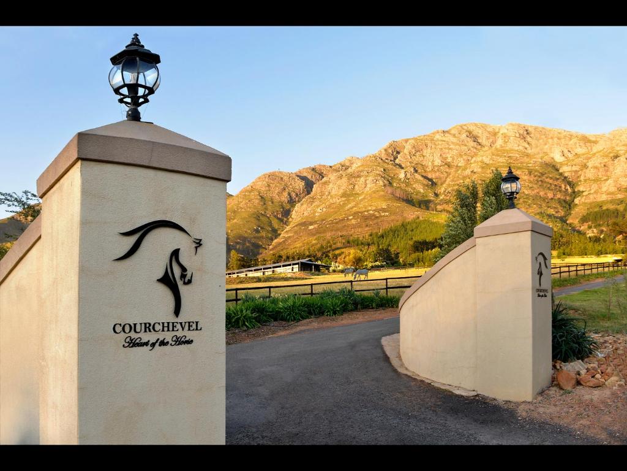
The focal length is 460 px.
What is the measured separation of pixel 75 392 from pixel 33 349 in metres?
1.78

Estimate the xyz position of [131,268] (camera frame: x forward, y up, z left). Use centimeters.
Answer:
(410, -30, 164)

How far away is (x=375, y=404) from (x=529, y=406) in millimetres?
2555

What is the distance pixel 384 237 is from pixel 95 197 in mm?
71259

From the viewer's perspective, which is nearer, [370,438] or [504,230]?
[370,438]

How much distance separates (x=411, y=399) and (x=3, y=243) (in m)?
22.3

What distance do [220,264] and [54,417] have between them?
2.15 meters

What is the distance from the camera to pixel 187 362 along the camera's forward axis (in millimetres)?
4328

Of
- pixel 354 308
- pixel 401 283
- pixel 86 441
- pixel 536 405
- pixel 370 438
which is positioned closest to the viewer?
pixel 86 441

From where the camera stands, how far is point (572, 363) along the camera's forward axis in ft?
29.0

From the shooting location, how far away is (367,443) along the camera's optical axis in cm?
626

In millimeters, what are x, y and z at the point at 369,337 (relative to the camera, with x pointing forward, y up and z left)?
(13742, -3078, -1692)

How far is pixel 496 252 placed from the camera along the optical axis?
846 centimetres

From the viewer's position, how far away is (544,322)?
850cm

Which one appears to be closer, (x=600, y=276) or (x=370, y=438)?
(x=370, y=438)

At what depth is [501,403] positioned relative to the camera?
7910 millimetres

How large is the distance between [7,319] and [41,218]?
6.29 feet

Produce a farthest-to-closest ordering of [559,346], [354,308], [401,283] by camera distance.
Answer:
[401,283] → [354,308] → [559,346]

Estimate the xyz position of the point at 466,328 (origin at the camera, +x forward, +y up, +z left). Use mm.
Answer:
(8906, -1815, -2989)

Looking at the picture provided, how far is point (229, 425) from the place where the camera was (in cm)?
703

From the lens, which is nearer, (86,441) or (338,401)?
(86,441)

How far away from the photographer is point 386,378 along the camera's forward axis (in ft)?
31.9

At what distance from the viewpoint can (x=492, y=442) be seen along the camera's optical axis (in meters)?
6.24
